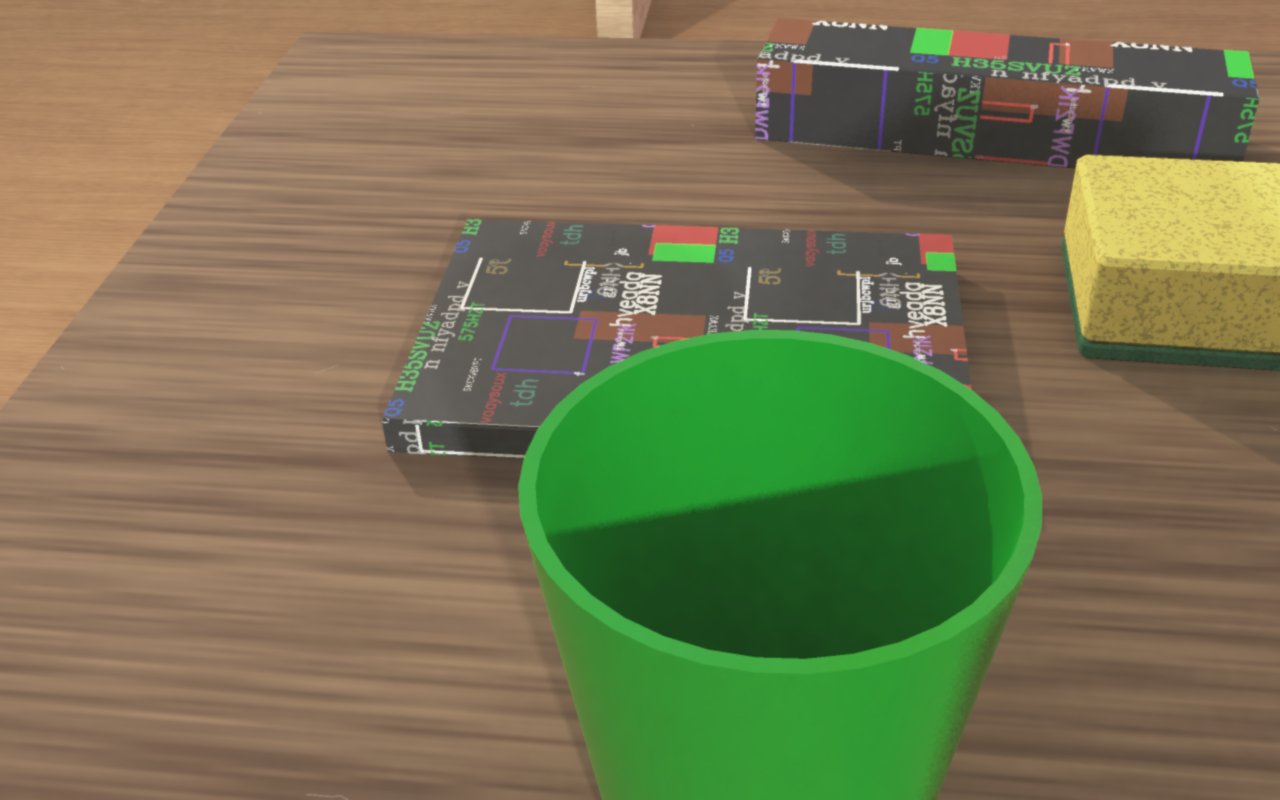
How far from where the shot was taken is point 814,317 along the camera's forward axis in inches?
17.83

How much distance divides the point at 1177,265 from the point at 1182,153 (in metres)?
0.135

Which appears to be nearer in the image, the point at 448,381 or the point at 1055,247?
the point at 448,381

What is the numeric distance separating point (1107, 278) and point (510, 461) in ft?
0.647

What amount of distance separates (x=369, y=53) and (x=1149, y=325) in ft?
1.329

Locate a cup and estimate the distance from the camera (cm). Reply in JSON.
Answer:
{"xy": [776, 558], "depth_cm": 30.3}

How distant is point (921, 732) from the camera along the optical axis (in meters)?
0.228

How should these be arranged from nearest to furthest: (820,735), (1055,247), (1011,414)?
(820,735)
(1011,414)
(1055,247)

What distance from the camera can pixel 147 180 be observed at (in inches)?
94.38

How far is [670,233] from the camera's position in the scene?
0.499 m

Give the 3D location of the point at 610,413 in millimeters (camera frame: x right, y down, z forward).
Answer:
(-6, 3, 270)

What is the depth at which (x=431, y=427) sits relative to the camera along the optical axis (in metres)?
0.415

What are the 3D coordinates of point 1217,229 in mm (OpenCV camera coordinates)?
(187, -55, 440)

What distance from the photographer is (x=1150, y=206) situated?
0.453 m

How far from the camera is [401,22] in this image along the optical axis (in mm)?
2943

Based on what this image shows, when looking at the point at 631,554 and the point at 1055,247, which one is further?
the point at 1055,247

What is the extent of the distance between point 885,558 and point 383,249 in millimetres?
291

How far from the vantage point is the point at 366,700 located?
34.4 centimetres
